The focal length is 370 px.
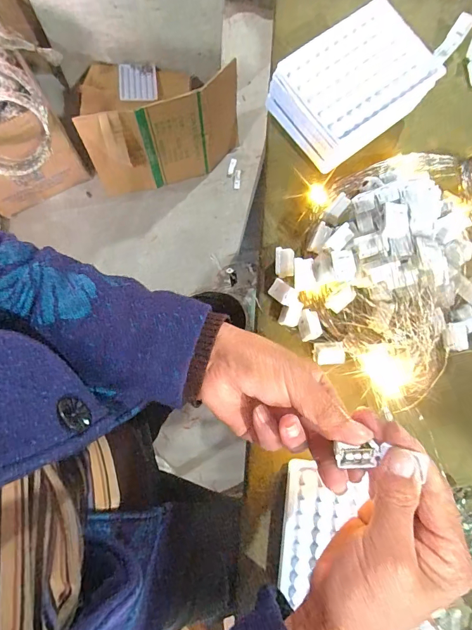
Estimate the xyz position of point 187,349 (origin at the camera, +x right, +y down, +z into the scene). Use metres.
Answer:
(-0.034, 0.024, 0.255)

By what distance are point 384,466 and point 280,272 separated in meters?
0.187

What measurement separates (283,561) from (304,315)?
0.681 ft

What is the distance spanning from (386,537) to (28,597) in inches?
8.22

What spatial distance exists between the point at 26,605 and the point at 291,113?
1.410ft

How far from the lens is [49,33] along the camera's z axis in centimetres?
84.8

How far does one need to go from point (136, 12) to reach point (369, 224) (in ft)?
2.850

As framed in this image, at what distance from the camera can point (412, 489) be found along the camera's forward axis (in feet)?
0.711

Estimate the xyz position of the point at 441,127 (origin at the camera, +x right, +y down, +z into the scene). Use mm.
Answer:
(221, -203, 401)

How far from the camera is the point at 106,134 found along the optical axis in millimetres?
877

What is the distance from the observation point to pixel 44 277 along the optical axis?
0.264m

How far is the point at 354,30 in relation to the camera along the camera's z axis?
0.347 m

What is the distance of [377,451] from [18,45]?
1.011 meters

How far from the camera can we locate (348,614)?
0.667 feet

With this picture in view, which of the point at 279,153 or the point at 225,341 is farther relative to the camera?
the point at 279,153

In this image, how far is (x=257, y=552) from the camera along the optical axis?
31.5 cm

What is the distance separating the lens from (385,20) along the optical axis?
1.146 ft

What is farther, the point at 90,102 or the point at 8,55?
the point at 90,102

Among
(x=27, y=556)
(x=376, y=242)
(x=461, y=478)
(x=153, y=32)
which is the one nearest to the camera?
(x=27, y=556)

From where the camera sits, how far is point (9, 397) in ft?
0.649

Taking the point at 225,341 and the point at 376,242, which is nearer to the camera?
the point at 225,341

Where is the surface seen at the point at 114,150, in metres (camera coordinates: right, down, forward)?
(-0.306, -0.416, 0.923)

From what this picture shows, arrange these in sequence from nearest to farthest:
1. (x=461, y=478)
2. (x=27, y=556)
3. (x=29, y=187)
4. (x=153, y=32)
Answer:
1. (x=27, y=556)
2. (x=461, y=478)
3. (x=153, y=32)
4. (x=29, y=187)
